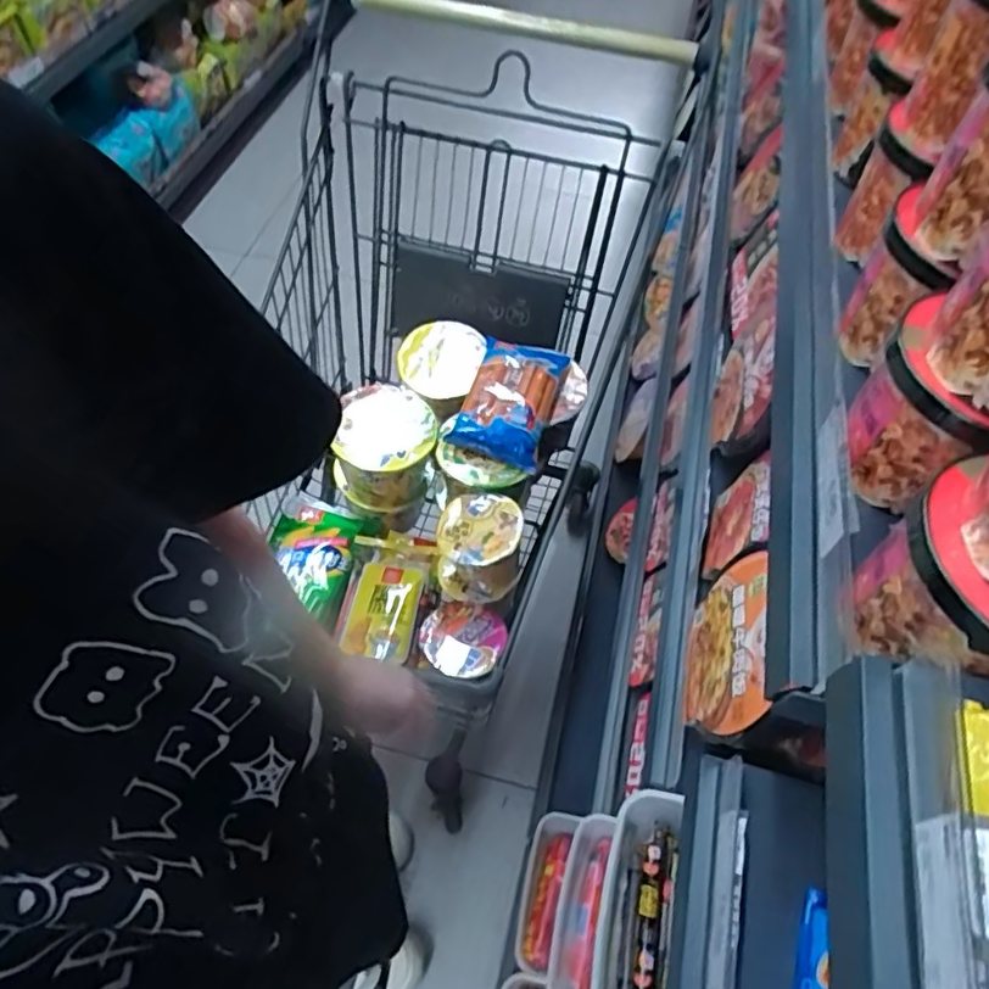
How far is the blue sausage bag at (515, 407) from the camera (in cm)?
90.5
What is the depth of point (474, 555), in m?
0.82
